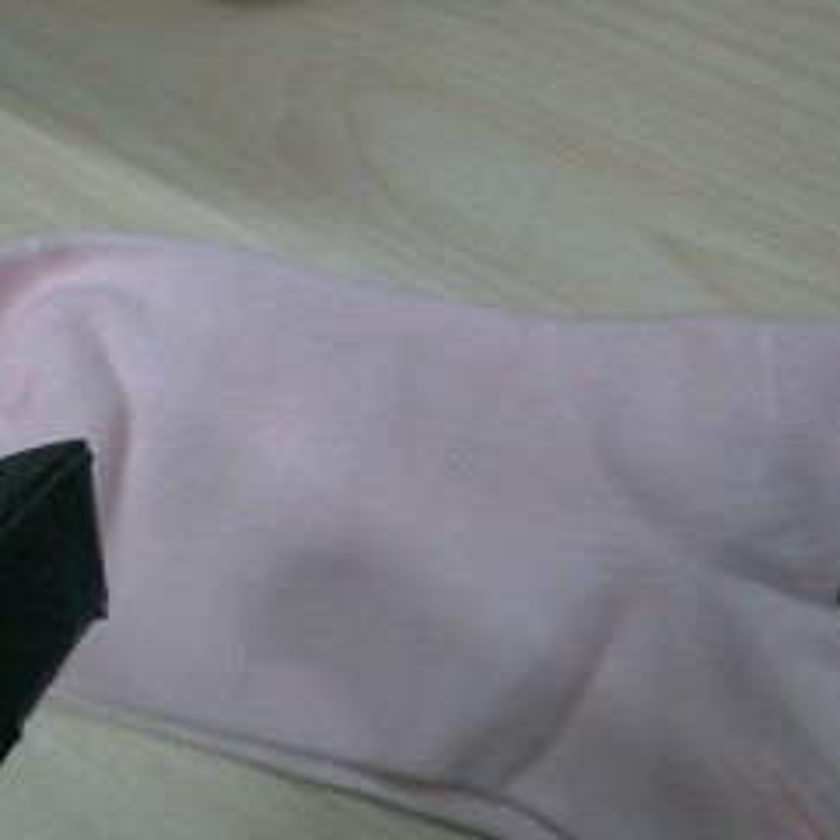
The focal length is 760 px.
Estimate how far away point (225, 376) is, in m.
0.142
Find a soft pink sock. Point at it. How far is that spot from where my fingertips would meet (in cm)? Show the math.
Where the fingertips would meet: pixel (460, 478), depth ≈ 11.2 cm
Soft pink sock: pixel (477, 519), depth ≈ 13.3 cm
Forward = object depth - fingertip depth = 13.3 - 11.2 = 2.1 cm
Right of the fingertips ≈ 0.5 cm
Down from the fingertips ≈ 0.9 cm
Straight-line distance = sqrt(forward^2 + right^2 + down^2) = sqrt(2.1^2 + 0.5^2 + 0.9^2) = 2.3 cm
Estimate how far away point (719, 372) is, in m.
0.140
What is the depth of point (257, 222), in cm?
15.1
